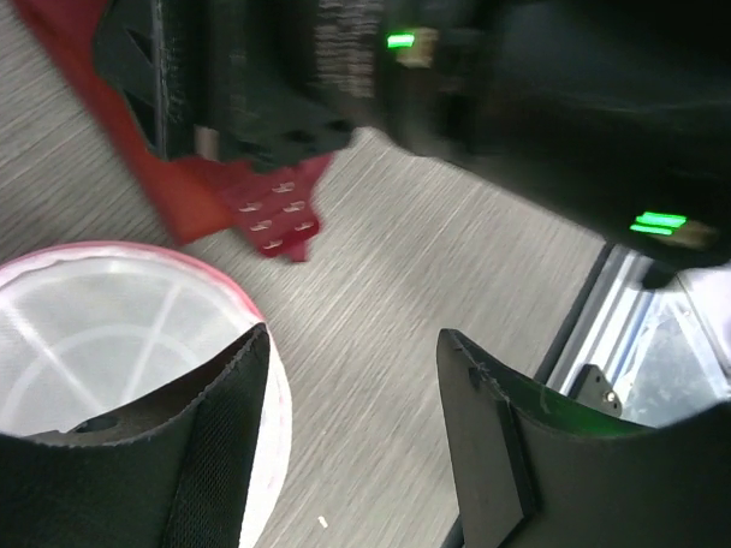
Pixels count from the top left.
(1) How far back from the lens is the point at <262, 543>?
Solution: 25.3cm.
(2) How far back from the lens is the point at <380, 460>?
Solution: 29.9cm.
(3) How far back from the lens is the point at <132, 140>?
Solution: 21.2cm.
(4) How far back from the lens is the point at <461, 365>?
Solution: 11.1cm.
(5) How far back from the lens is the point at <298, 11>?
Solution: 10.5cm.
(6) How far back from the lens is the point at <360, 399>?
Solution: 29.2cm.
